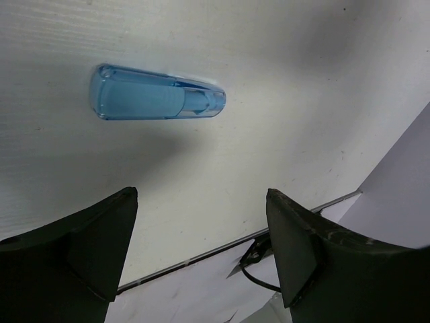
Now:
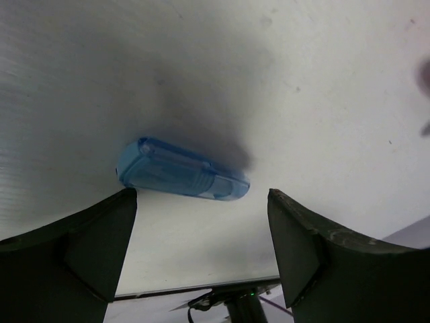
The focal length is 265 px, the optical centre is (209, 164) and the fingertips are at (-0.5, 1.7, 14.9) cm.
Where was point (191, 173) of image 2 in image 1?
[159, 91]
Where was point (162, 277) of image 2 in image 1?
[200, 236]
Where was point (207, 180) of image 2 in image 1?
[179, 96]
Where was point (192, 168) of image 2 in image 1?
[158, 85]
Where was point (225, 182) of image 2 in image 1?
[197, 93]
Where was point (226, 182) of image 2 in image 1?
[198, 93]
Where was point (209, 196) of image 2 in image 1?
[191, 115]
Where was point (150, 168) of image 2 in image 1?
[117, 91]
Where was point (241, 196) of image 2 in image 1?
[221, 106]
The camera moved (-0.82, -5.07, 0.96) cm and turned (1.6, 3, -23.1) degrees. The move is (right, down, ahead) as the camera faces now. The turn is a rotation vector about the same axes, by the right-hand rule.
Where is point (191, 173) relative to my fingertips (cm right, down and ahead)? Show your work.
In image 1: (159, 91)
Lens distortion: small
Corrected for the turn = (159, 91) rotated by (-1.6, -3, 23.1) degrees = (177, 82)
Parallax in y = 82 − 173 = -91 px
Pixels from centre = 82 − 164 = -82 px
Depth = (focal length × move down − pixels from centre × move ahead) / parallax = (265 × (-5.07) − (-82) × 0.96) / (-91) = (-1343.55 − (-78.72)) / (-91) = -1264.83 / (-91) = 13.9 cm
Right of the camera = (x − centre x) × depth / focal length = (191 − 209) × 13.9 / 265 = -0.9 cm
Down from the camera = (y − centre y) × depth / focal length = (173 − 164) × 13.9 / 265 = 0.5 cm
From the fingertips = (right, down, depth) − fingertips = (-0.9, 0.5, 13.9) − (-0.5, 1.7, 14.9) = (-0.4, -1.2, -1.0) cm
Would the fingertips close on that exact spot? maybe
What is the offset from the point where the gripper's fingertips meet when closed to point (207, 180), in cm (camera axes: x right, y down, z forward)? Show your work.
In image 1: (179, 96)
Lens distortion: small
Corrected for the turn = (179, 96) rotated by (-1.6, -3, 23.1) degrees = (193, 94)
Parallax in y = 94 − 180 = -86 px
Pixels from centre = 94 − 164 = -70 px
Depth = (focal length × move down − pixels from centre × move ahead) / parallax = (265 × (-5.07) − (-70) × 0.96) / (-86) = (-1343.55 − (-67.2)) / (-86) = -1276.35 / (-86) = 14.8 cm
Right of the camera = (x − centre x) × depth / focal length = (207 − 209) × 14.8 / 265 = -0.1 cm
Down from the camera = (y − centre y) × depth / focal length = (180 − 164) × 14.8 / 265 = 0.9 cm
From the fingertips = (right, down, depth) − fingertips = (-0.1, 0.9, 14.8) − (-0.5, 1.7, 14.9) = (0.4, -0.8, -0.1) cm
Would the fingertips close on that exact spot? yes
